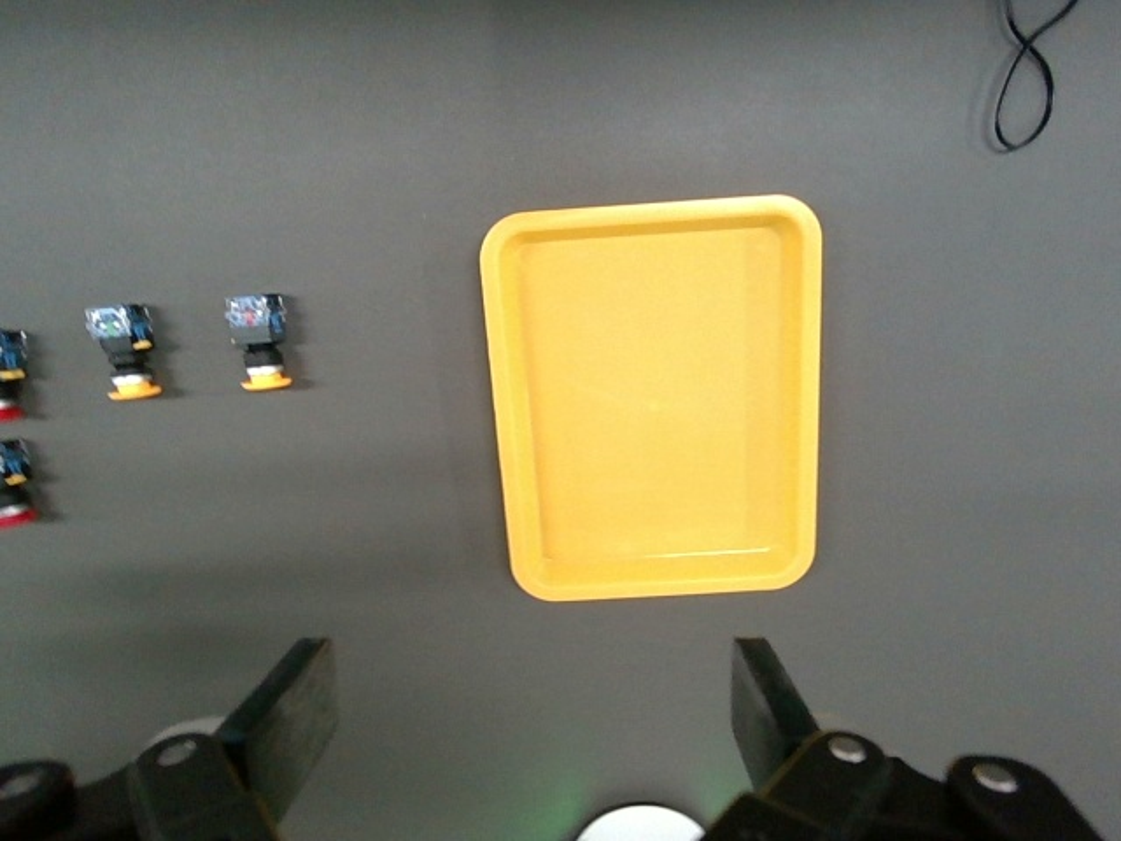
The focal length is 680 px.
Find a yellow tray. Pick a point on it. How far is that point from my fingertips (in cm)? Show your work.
Where the fingertips would meet: at (520, 669), depth ≈ 16.4 cm
Yellow tray: at (655, 328), depth ≈ 56.6 cm
Forward = object depth − fingertip depth = 56.6 − 16.4 = 40.2 cm
Right of the fingertips ≈ 8.6 cm
Down from the fingertips ≈ -13.8 cm
Straight-line distance = √(forward² + right² + down²) = √(40.2² + 8.6² + (-13.8)²) = 43.4 cm
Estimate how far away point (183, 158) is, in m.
0.546
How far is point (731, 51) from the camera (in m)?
0.514
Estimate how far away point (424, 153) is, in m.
0.539
